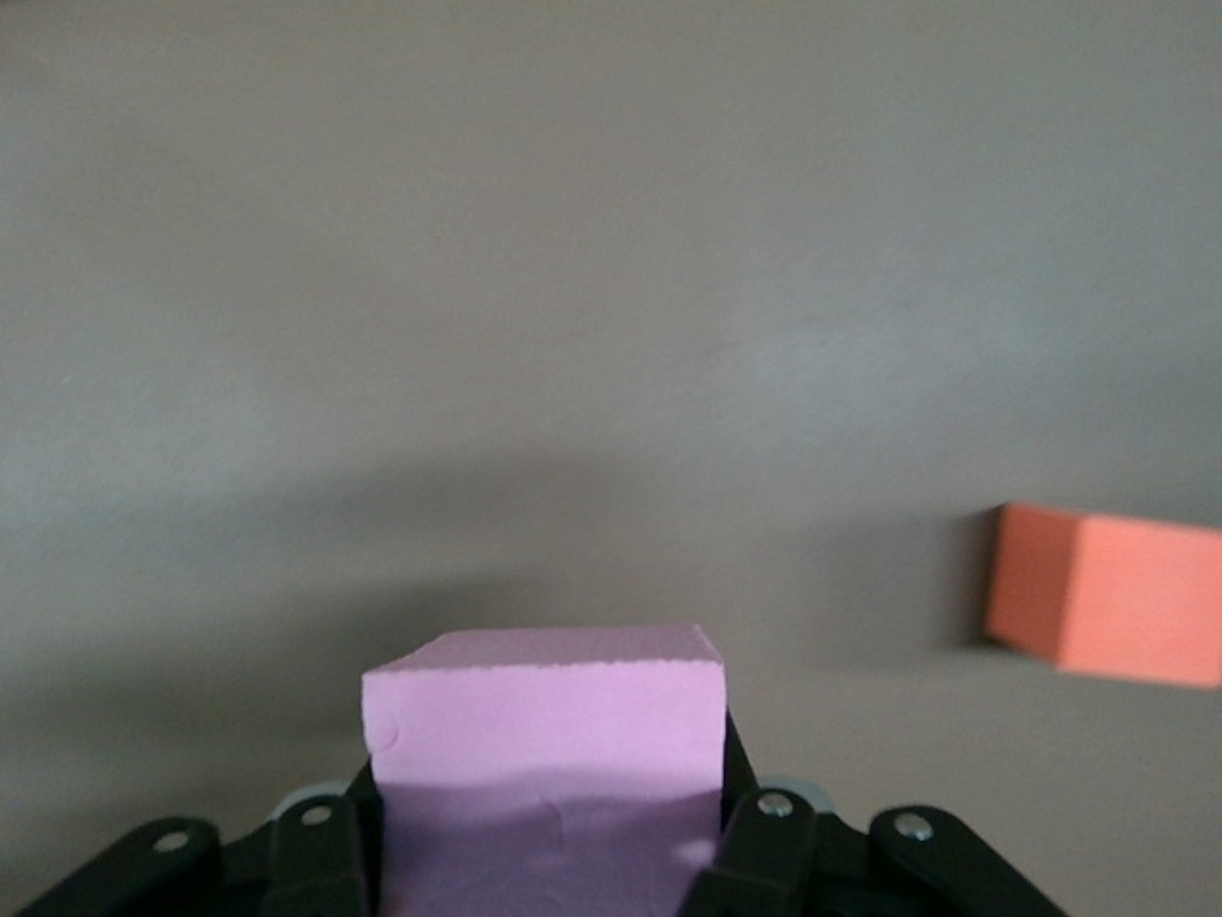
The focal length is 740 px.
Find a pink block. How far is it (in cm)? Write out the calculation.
Pixel: (548, 759)
Endpoints: (375, 770), (720, 770)
Apparent size = 720 − 375 = 345 px
True size ≈ 5.8 cm
Distance = focal length × true size ÷ apparent size = 740 × 5.8 ÷ 345 = 12.4 cm
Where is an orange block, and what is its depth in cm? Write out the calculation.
Pixel: (1114, 597)
Endpoints: (1101, 675), (1121, 518)
Apparent size = √((1121 − 1101)² + (675 − 518)²) = 158 px
True size ≈ 6.0 cm
Distance = focal length × true size ÷ apparent size = 740 × 6.0 ÷ 158 = 28.1 cm
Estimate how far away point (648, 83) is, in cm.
33.0
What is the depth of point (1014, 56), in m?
0.328
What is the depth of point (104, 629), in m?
0.342
